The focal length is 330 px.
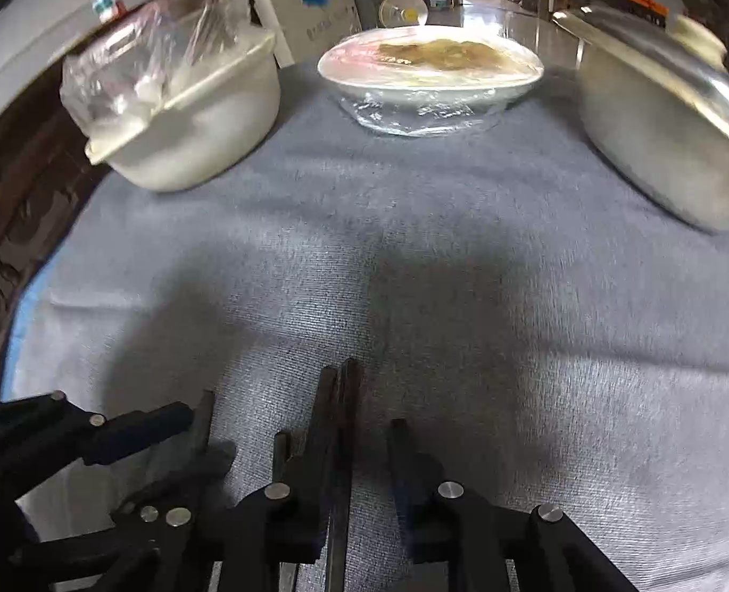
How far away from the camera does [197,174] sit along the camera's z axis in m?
0.211

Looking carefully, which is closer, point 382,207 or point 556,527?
point 556,527

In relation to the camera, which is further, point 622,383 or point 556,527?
point 622,383

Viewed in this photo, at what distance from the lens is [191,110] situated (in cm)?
16.4

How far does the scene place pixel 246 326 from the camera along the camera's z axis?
0.147m

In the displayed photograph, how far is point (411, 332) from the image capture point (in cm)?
13.2

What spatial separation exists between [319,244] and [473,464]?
122 mm

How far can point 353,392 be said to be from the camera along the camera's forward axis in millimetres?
122

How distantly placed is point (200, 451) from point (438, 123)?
237 mm

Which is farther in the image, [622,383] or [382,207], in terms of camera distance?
[382,207]

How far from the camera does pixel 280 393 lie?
12.9 centimetres

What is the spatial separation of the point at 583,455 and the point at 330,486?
97 millimetres

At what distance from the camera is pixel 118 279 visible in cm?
18.8

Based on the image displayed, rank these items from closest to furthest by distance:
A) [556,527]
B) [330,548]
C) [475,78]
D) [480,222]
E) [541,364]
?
1. [556,527]
2. [330,548]
3. [541,364]
4. [480,222]
5. [475,78]

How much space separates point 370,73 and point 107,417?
294 mm

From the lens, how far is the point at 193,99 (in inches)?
6.17

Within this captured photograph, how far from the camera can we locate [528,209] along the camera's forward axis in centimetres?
15.5

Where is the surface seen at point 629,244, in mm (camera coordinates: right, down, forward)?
(145, -35, 135)

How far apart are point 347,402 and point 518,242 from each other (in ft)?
0.357

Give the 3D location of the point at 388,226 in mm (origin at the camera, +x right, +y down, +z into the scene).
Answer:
(12, -35, 162)

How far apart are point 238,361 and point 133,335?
84 mm

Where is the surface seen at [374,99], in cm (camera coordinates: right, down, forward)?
(0.7, -13.9, 20.0)

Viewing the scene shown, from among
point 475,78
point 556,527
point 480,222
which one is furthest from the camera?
point 475,78
